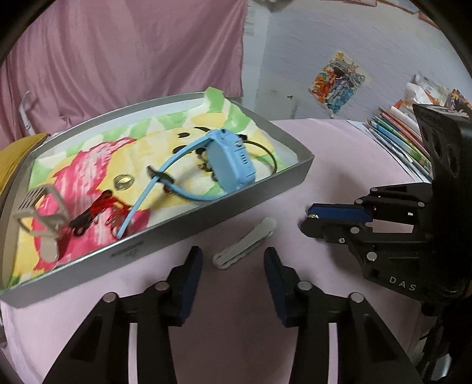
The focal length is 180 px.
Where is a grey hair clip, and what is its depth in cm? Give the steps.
Pixel: (245, 244)
Edges: (214, 266), (276, 221)
Size in the image = √((276 − 214)² + (266 − 221)²) = 77 px
Physical size ≈ 5.8 cm
Depth = focal length × physical size / size in the image = 180 × 5.8 / 77 = 13.6 cm
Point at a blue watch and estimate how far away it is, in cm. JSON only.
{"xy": [227, 159], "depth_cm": 12.8}
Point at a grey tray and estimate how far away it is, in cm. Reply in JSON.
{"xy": [245, 201], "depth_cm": 14.0}
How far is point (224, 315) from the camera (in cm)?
10.1
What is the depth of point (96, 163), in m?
0.17
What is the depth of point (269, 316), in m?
0.10
